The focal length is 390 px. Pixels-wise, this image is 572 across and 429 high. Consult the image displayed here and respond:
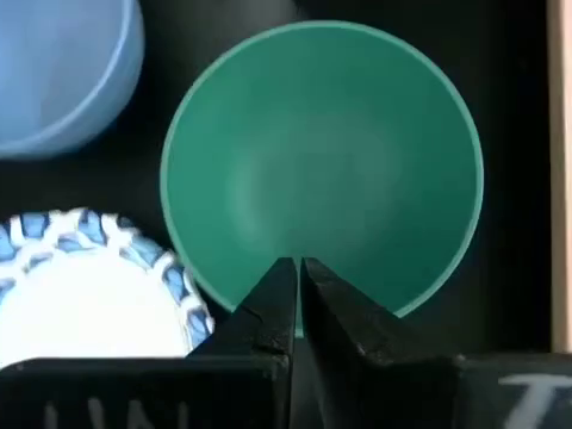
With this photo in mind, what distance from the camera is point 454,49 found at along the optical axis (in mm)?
260

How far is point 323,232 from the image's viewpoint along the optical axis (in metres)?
0.239

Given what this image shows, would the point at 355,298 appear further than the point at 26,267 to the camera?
No

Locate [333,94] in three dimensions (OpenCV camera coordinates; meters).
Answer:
(0.027, -0.069, 0.225)

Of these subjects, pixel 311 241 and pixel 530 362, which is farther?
pixel 311 241

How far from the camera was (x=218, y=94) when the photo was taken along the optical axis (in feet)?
0.667

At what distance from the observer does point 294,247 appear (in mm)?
238

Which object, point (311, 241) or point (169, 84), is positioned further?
point (169, 84)

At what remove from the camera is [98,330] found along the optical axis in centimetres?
24.0

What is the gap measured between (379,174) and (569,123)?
9.8 centimetres

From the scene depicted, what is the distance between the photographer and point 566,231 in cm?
19.7

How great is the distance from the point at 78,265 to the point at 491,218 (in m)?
0.263

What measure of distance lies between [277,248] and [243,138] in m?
0.069

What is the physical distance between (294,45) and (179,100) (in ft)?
0.342

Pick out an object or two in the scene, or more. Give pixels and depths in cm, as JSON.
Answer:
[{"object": "green bowl", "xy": [323, 167], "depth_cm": 24.5}]

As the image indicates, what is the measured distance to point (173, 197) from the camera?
0.189 metres

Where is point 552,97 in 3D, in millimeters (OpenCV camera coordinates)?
(146, -64, 216)

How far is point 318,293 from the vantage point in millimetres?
82
